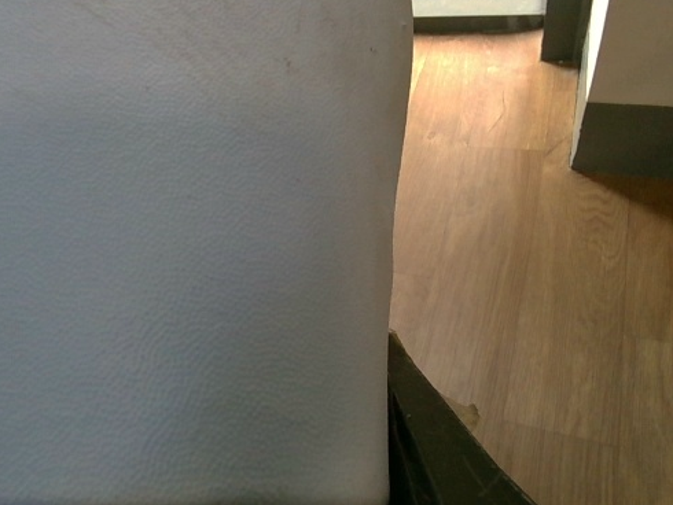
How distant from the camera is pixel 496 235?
66.1cm

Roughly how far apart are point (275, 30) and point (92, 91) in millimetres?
23

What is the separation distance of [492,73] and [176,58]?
0.890m

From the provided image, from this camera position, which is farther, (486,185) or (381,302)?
(486,185)

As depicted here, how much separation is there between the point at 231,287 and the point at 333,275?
0.013m

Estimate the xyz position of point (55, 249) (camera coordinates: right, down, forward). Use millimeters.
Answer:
(-32, 0, 59)

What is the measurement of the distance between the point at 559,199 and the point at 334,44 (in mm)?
668

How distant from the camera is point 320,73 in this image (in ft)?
0.221

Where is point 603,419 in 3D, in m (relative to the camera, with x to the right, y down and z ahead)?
(0.247, 0.154, 0.528)

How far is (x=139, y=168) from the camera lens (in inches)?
2.38

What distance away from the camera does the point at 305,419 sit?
6.5 centimetres

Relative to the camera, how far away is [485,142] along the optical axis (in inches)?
30.04

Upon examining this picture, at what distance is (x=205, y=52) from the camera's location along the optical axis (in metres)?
0.062

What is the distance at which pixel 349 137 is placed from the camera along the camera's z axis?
0.070 metres

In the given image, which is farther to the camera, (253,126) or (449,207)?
(449,207)

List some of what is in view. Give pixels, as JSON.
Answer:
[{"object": "wall", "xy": [672, 3]}]

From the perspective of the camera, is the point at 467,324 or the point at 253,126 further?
the point at 467,324

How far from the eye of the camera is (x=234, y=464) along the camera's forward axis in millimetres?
61
